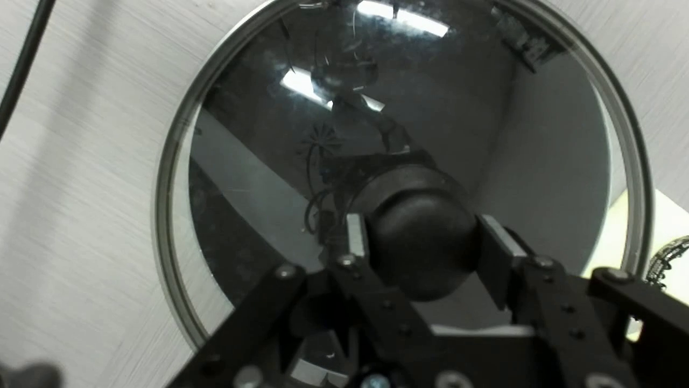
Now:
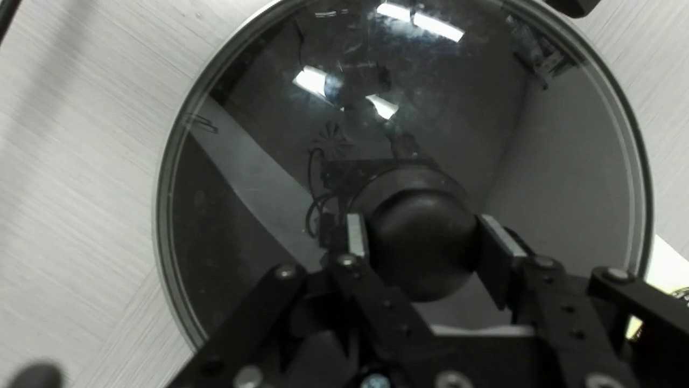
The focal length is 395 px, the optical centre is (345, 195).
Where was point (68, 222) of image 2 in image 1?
[107, 201]
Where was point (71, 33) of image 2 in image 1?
[98, 29]
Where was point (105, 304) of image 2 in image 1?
[144, 272]
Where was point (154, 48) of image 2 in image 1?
[172, 37]
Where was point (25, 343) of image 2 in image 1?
[76, 309]
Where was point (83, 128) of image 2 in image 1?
[114, 115]
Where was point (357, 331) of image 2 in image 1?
on the gripper
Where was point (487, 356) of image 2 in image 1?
on the gripper
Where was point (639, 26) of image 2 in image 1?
out of view
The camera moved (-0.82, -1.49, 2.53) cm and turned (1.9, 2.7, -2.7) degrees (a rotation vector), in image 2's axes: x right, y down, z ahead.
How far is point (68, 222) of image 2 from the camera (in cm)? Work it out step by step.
In image 1: (107, 201)
Lens distortion: small
With the camera's turn undone = (107, 201) rotated by (-1.9, -2.7, 2.7) degrees = (80, 202)
Parallax in y = 202 - 222 = -20 px
Pixels from centre = 202 - 195 = 7 px
Depth = (focal length · move down - pixels from centre · move ahead) / parallax = (395 · (-1.49) - 7 · 2.53) / (-20) = (-588.55 - 17.71) / (-20) = -606.26 / (-20) = 30.3 cm
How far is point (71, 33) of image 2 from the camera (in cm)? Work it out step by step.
In image 1: (98, 29)
Lens distortion: small
With the camera's turn undone = (98, 29) rotated by (-1.9, -2.7, 2.7) degrees = (83, 27)
Parallax in x = 83 - 71 = 12 px
Pixels from centre = 83 - 345 = -262 px
Depth = (focal length · move right - pixels from centre · move ahead) / parallax = (395 · (-0.82) - (-262) · 2.53) / 12 = (-323.9 - (-662.86)) / 12 = 338.96 / 12 = 28.2 cm
